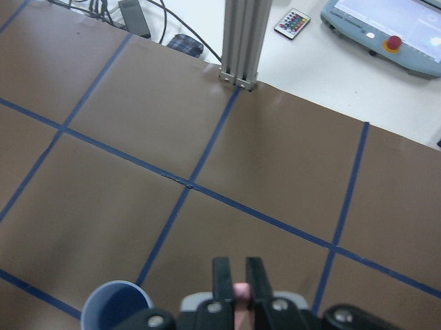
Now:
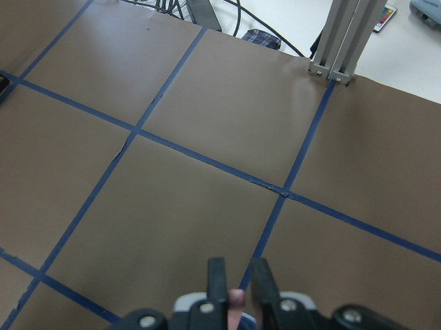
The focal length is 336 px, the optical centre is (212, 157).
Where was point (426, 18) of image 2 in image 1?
[333, 28]
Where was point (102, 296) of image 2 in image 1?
[26, 274]
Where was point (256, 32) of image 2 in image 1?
[182, 36]
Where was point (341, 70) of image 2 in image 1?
[243, 77]
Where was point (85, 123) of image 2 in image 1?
[16, 122]
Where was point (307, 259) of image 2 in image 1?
[202, 240]
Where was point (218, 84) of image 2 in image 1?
[139, 87]
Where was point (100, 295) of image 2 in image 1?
[25, 273]
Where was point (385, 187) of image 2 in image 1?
[273, 179]
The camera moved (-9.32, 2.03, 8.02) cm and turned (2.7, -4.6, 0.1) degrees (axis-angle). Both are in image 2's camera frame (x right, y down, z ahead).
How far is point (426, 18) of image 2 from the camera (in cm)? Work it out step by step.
In image 1: (333, 28)
Lens distortion: small
Corrected for the turn = (333, 28) rotated by (-2.7, 4.6, -0.1) degrees = (362, 42)
Disparity in x = 362 - 426 = -64 px
Pixels from centre = 362 - 212 = 150 px
Depth = (focal length × move right - pixels from centre × move ahead) / disparity = (336 × (-9.32) - 150 × 8.02) / (-64) = (-3131.52 - 1203) / (-64) = -4334.52 / (-64) = 67.7 cm
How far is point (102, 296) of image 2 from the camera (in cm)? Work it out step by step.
In image 1: (26, 274)
Lens distortion: small
Corrected for the turn = (26, 274) rotated by (-2.7, 4.6, -0.1) degrees = (57, 287)
Disparity in x = 57 - 102 = -45 px
Pixels from centre = 57 - 212 = -155 px
Depth = (focal length × move right - pixels from centre × move ahead) / disparity = (336 × (-9.32) - (-155) × 8.02) / (-45) = (-3131.52 - (-1243.1)) / (-45) = -1888.42 / (-45) = 42.0 cm
